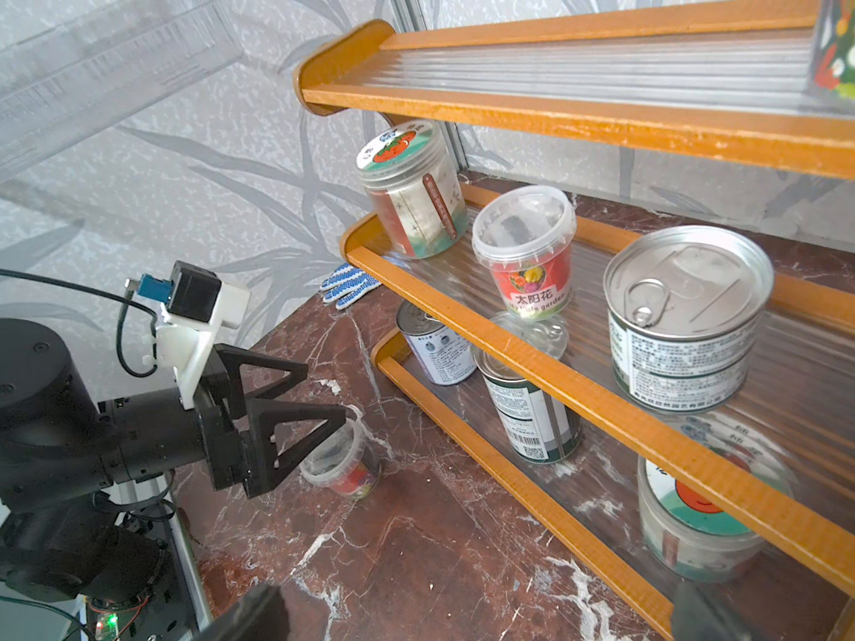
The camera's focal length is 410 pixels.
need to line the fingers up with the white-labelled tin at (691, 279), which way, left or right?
Looks like right.
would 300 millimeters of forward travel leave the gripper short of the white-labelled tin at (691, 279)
no
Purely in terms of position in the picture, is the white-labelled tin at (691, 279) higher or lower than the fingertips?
In the picture, the white-labelled tin at (691, 279) appears higher than the fingertips.
